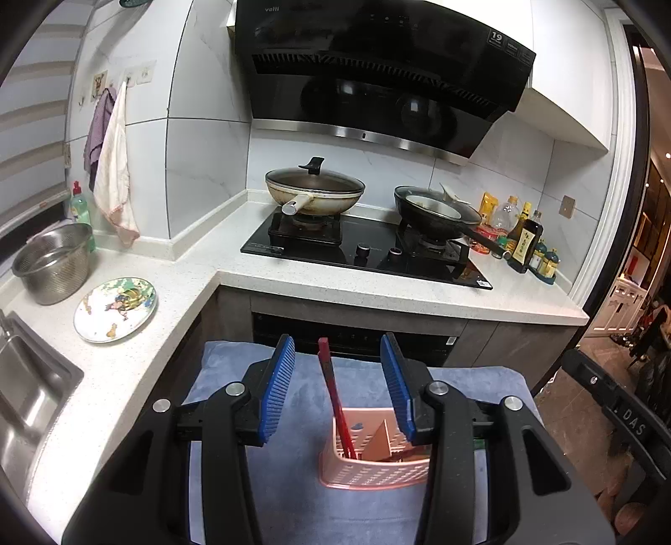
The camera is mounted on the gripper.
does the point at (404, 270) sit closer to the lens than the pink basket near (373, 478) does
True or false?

false

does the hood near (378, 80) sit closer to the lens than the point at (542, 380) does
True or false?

true

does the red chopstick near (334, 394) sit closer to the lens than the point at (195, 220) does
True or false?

true

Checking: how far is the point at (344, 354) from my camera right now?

0.714 m

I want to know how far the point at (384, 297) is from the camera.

0.601 m

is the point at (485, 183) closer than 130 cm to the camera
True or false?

true

